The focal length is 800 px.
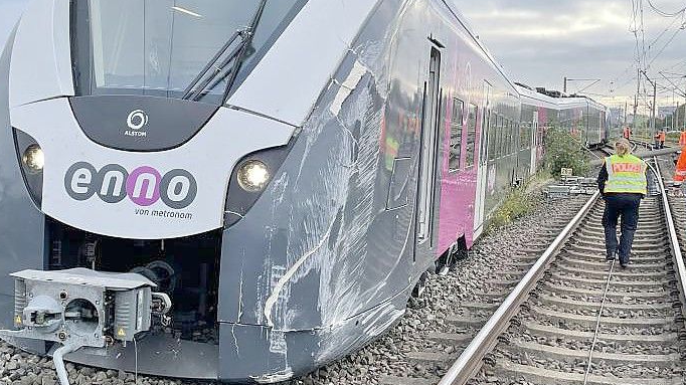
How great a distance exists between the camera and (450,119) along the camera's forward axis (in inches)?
281

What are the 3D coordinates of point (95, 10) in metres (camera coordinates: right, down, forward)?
(-1.56, -1.15, 5.03)

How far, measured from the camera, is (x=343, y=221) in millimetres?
4502

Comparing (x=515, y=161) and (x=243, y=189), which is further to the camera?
(x=515, y=161)

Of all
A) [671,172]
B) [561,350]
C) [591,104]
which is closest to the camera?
[561,350]

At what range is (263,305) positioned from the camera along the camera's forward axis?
4281 mm

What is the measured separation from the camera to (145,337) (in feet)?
15.5

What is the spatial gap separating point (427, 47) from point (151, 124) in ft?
7.83

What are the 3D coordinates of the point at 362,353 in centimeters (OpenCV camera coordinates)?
(14, 113, 559)

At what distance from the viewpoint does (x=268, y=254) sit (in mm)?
4246

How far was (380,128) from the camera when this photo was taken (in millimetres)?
4869

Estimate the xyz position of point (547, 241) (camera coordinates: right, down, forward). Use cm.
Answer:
(307, 74, 1192)

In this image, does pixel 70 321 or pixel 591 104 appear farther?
pixel 591 104

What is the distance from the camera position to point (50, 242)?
182 inches

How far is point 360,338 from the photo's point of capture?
16.3 feet

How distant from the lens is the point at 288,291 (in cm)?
429

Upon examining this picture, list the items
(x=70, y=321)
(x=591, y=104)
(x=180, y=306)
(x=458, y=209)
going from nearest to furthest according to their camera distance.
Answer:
(x=70, y=321)
(x=180, y=306)
(x=458, y=209)
(x=591, y=104)

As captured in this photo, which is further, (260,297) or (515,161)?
(515,161)

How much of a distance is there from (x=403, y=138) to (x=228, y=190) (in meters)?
1.48

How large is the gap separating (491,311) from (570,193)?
13.8 m

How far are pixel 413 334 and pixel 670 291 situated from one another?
348 centimetres

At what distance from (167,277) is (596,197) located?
1481 centimetres

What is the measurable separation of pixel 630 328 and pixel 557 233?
5.84 m
